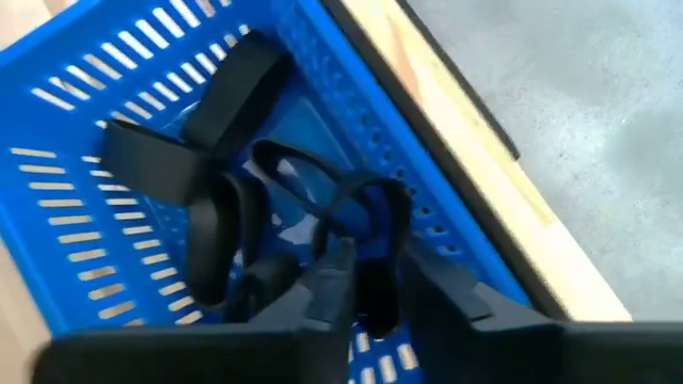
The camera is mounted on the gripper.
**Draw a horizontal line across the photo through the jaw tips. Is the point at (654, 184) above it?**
Yes.

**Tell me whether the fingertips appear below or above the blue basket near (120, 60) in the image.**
The fingertips appear below the blue basket near (120, 60) in the image.

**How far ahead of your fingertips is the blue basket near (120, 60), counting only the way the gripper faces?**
Measured along the approach axis, the fingertips are short of the blue basket by 36 millimeters.

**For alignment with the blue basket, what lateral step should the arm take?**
The left/right displacement of the blue basket relative to the tool tip is 92 millimeters to the left.

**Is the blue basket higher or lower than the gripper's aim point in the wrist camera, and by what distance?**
Looking through the wrist camera, the vertical separation between the gripper's forward line and the blue basket is 57 millimeters up.

